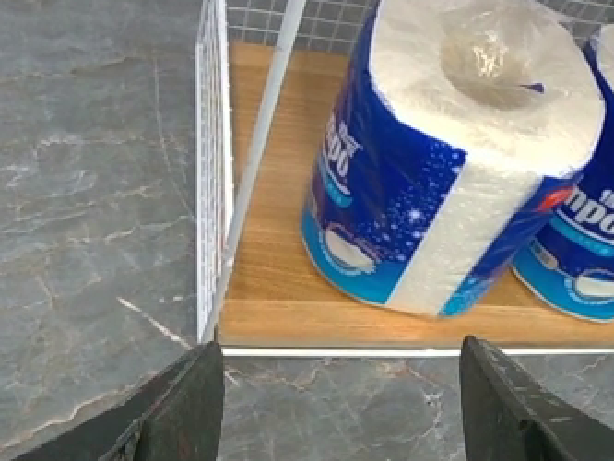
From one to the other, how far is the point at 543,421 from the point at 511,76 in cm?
21.5

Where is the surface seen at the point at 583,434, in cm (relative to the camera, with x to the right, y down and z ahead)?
(3.6, 2.7, 9.2)

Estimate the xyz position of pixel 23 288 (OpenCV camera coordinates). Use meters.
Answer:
(-0.125, 0.026, 0.325)

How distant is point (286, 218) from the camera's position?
362 mm

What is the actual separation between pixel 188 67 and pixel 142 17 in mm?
45

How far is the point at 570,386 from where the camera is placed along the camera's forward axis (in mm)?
359

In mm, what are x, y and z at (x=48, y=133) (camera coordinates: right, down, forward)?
(-130, -49, 376)

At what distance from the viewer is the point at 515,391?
0.361ft

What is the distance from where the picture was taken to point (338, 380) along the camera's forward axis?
332 millimetres

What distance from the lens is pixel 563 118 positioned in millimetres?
275

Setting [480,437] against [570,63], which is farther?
[570,63]

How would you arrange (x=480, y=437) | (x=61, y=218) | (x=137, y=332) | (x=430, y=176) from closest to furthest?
(x=480, y=437) < (x=430, y=176) < (x=137, y=332) < (x=61, y=218)

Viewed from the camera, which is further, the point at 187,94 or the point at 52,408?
the point at 187,94

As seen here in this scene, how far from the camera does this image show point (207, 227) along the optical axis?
345 mm

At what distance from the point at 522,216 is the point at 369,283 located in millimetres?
78

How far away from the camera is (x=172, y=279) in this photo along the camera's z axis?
1.127 ft

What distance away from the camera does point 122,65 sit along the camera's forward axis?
0.413 meters

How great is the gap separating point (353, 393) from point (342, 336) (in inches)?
1.06

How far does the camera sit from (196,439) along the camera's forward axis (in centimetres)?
12.0

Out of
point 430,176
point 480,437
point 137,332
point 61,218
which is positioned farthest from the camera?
point 61,218

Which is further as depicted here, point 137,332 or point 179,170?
point 179,170

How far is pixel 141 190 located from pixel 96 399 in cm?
11.1

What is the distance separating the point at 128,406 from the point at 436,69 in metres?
0.204
